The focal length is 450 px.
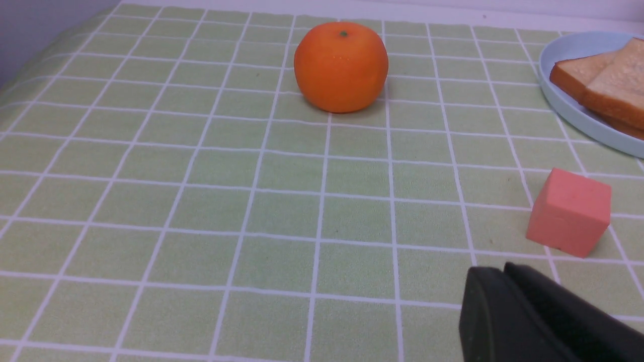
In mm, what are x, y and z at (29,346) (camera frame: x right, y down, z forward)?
(-143, 77, 220)

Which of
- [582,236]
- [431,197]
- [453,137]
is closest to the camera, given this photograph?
[582,236]

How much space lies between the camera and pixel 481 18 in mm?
511

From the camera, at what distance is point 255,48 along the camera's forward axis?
0.443 meters

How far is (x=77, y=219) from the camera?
0.916 feet

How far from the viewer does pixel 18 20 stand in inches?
20.26

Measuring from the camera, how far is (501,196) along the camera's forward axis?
30.9 centimetres

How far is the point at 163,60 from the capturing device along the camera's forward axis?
1.379 feet

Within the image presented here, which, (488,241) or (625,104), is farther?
(625,104)

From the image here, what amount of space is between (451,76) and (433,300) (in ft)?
0.806

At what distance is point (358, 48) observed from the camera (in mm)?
335

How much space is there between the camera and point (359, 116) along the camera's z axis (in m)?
0.370

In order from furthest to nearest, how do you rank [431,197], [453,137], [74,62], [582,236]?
[74,62]
[453,137]
[431,197]
[582,236]

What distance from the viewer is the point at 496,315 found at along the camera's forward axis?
8.8 centimetres

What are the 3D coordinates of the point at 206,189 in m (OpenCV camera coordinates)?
(-0.078, 0.002, 0.302)

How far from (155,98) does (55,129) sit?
7.7cm

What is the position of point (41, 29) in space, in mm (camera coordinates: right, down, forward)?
(-319, -178, 514)

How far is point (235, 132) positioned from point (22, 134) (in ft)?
0.507

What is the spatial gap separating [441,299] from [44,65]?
1.274 ft

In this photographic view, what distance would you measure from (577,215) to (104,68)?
1.274 ft

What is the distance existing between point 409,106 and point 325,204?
0.137 meters

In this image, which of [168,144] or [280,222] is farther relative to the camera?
[168,144]

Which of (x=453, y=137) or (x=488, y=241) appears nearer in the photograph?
(x=488, y=241)
